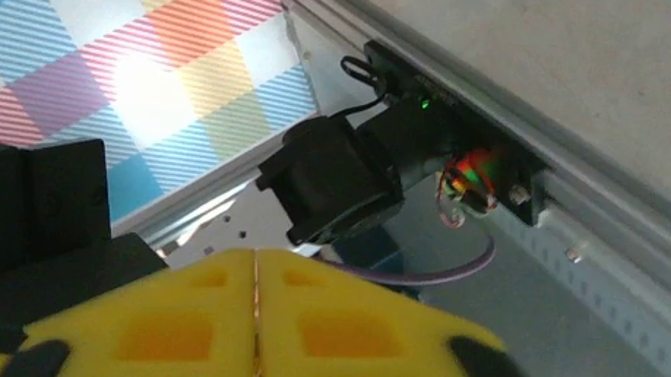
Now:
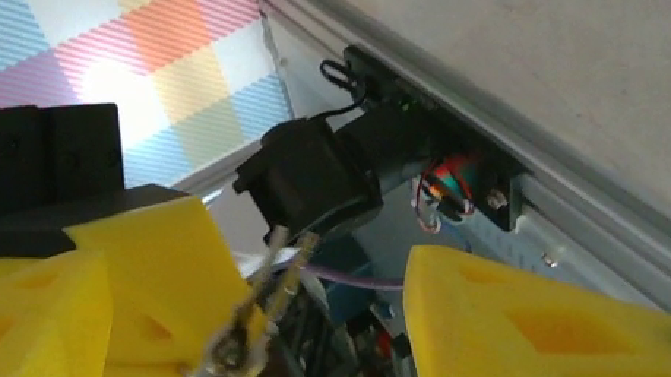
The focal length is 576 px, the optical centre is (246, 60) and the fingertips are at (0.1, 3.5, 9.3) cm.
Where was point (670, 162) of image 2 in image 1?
out of view
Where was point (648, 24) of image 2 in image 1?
[662, 27]
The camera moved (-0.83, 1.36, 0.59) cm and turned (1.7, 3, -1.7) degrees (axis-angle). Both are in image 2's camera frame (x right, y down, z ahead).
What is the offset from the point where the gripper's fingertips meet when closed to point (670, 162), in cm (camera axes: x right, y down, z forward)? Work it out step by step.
Match in image 1: out of view, so can't triangulate
Depth ≈ 26.4 cm
Right of the camera ≈ 19.7 cm
Down from the camera ≈ 4.8 cm
From the fingertips = (right, down, depth) − fingertips = (19.7, 4.8, 26.4) − (0.1, 3.5, 9.3) = (19.6, 1.3, 17.1) cm
Would closing now pinch that exact spot? no
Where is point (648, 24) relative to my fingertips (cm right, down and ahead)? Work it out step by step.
Match in image 1: (662, 27)
Lens distortion: small
Without the rotation = (662, 27) rotated by (-1.7, -3, 1.7) degrees = (618, 56)
Disparity in y = 56 − 24 = 32 px
Pixels from centre = 56 − 60 = -4 px
Depth = (focal length × move down − pixels from centre × move ahead) ÷ disparity = (576 × 1.36 − (-4) × 0.59) ÷ 32 = (783.36 − (-2.36)) ÷ 32 = 785.72 ÷ 32 = 24.6 cm
Right of the camera ≈ 17.4 cm
Down from the camera ≈ -1.6 cm
From the fingertips = (right, down, depth) − fingertips = (17.4, -1.6, 24.6) − (0.1, 3.5, 9.3) = (17.3, -5.1, 15.3) cm
Would closing now pinch that exact spot? no
